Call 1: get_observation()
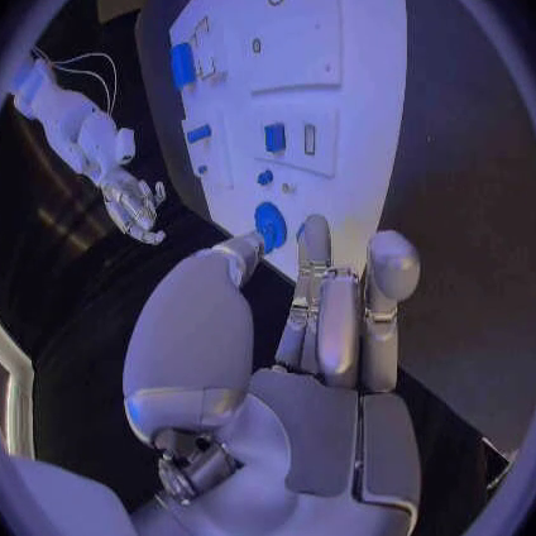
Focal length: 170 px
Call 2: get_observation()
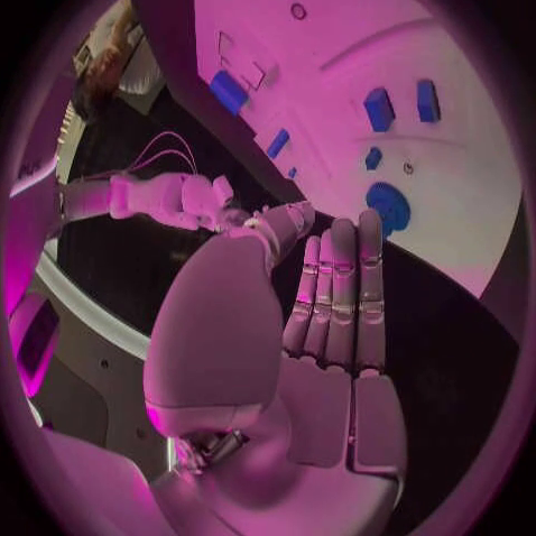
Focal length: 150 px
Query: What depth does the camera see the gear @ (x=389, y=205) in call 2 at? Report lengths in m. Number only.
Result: 0.133
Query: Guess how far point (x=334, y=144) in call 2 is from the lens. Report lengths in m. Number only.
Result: 0.148
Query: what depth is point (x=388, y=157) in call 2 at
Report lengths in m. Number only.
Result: 0.102
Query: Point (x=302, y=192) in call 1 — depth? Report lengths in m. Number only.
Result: 0.186
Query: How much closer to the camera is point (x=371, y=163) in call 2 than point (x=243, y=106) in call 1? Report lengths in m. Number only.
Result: 0.061
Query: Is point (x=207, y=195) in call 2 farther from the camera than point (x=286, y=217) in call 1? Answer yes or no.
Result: yes
